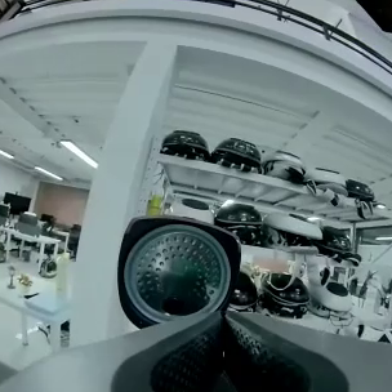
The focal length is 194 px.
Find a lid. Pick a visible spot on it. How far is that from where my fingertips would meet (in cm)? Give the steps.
Where the fingertips would meet: pixel (233, 310), depth ≈ 11.0 cm
Lid: pixel (178, 271), depth ≈ 42.1 cm
Ahead = object depth − fingertip depth = 42.1 − 11.0 = 31.1 cm
Right of the fingertips ≈ -9.9 cm
Down from the fingertips ≈ 5.9 cm
Distance = √(ahead² + right² + down²) = √(31.1² + (-9.9)² + 5.9²) = 33.2 cm
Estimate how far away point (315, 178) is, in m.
1.24
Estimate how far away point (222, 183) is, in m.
1.42
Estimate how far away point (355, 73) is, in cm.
120.5
